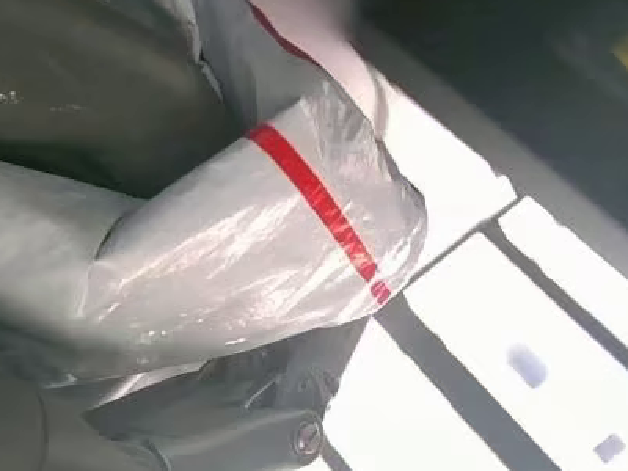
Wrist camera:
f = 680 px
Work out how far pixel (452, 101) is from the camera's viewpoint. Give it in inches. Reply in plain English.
The range from the camera to pixel (452, 101) is 14.8 in.

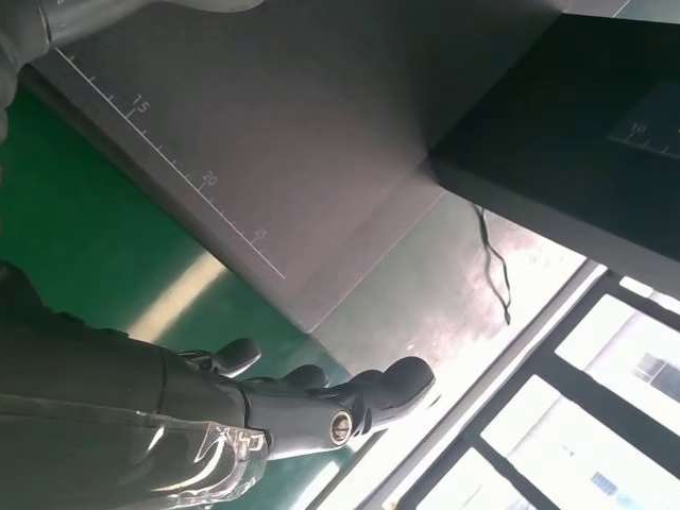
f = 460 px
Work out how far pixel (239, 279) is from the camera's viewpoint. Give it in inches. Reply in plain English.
The range from the camera to pixel (239, 279) is 11.8 in.

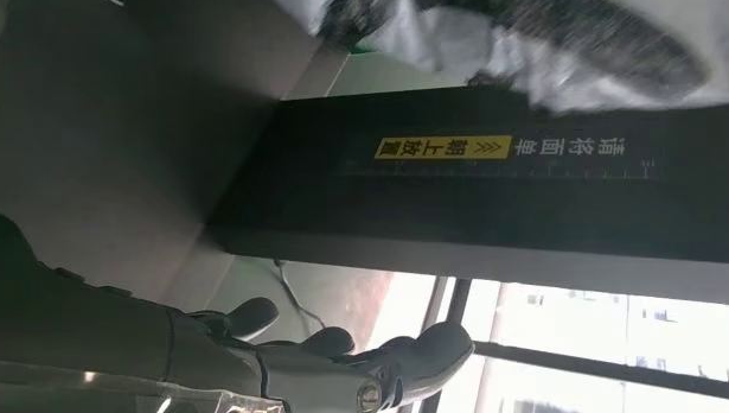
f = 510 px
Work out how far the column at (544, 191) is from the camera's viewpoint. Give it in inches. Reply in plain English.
The range from the camera to the column at (544, 191) is 12.4 in.

